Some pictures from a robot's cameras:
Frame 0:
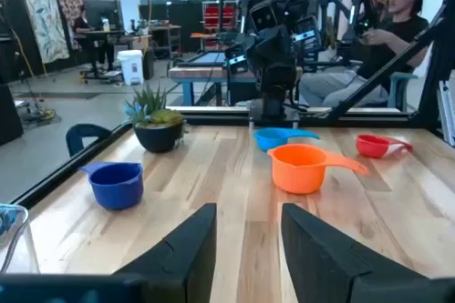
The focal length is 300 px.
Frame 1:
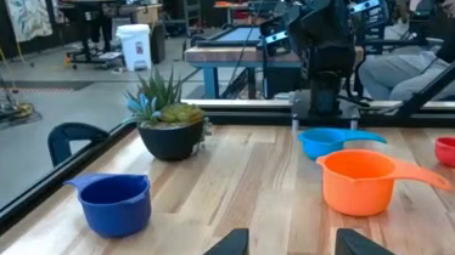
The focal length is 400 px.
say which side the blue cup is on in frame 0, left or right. Left.
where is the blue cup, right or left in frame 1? Left.
